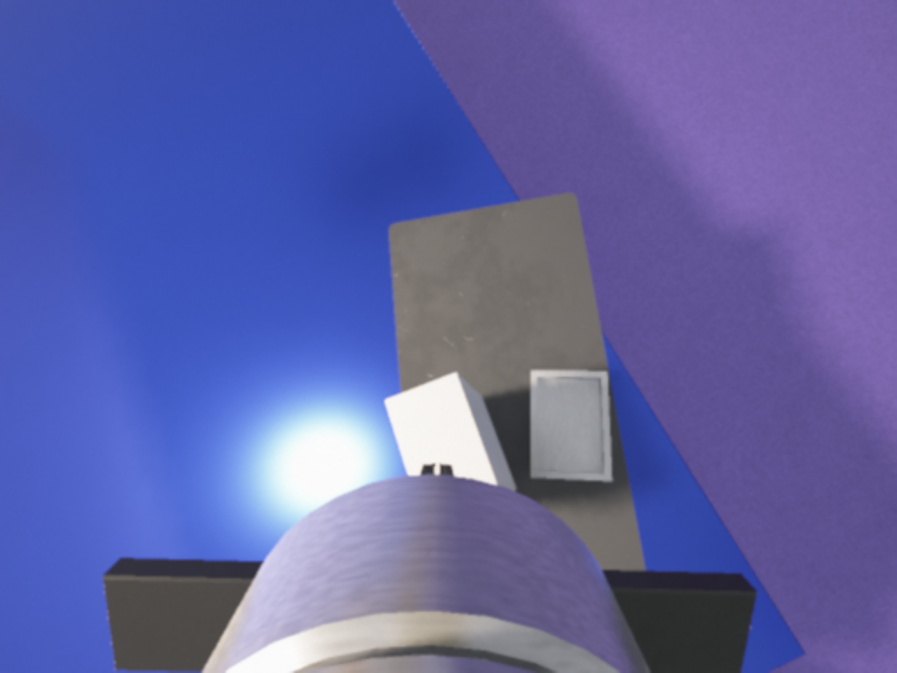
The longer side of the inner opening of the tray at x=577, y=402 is 10 centimeters.
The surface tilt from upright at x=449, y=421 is 90°.
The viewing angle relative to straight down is 16°.
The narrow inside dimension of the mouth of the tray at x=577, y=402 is 7 centimeters.
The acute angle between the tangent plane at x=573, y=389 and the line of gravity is 90°.
